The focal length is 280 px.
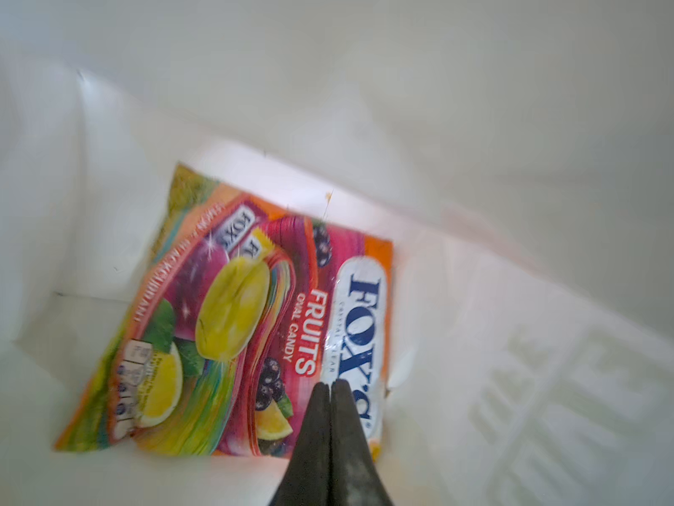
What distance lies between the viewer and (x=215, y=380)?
0.488 feet

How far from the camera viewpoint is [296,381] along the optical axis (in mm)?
157

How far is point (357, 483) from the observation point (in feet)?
0.195

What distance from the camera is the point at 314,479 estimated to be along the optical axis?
6.0cm

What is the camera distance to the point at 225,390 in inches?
5.85

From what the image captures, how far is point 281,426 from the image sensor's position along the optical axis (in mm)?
150

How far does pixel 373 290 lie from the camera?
177 millimetres

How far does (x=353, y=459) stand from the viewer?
0.212ft

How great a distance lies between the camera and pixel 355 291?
173 millimetres
